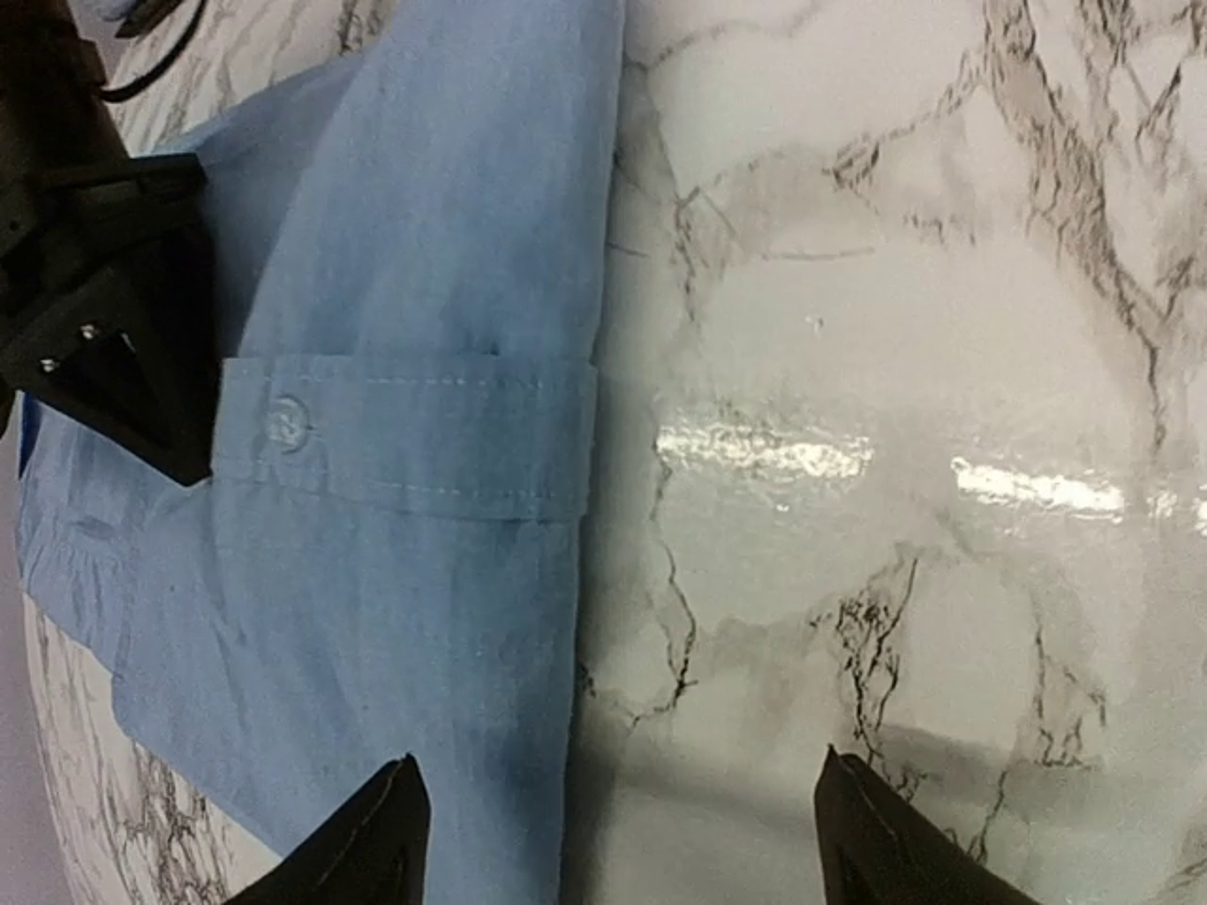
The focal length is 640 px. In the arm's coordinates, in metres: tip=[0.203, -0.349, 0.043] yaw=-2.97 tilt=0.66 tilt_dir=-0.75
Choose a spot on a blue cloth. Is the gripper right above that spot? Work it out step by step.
Blue cloth: at (346, 604)
Going straight down, the gripper lands at: (688, 735)
Offset right in the image ≈ -0.072 m
Offset up in the image ≈ 0.027 m
Image right, in the arm's axes = (cos(yaw), sin(yaw)) = (cos(-2.97), sin(-2.97)) = (-0.985, -0.171)
Image up, in the arm's axes = (-sin(yaw), cos(yaw)) = (0.171, -0.985)
Move = offset right × image right + offset up × image up = -0.072 × (-0.985, -0.171) + 0.027 × (0.171, -0.985) = (0.076, -0.014) m
Goal = tip + move = (0.203, -0.349) + (0.076, -0.014) = (0.279, -0.363) m
Length of the move = √(0.076² + (-0.014)²) = 0.077 m
Lined up (within 0.02 m)? 0.077 ≥ 0.02, so no
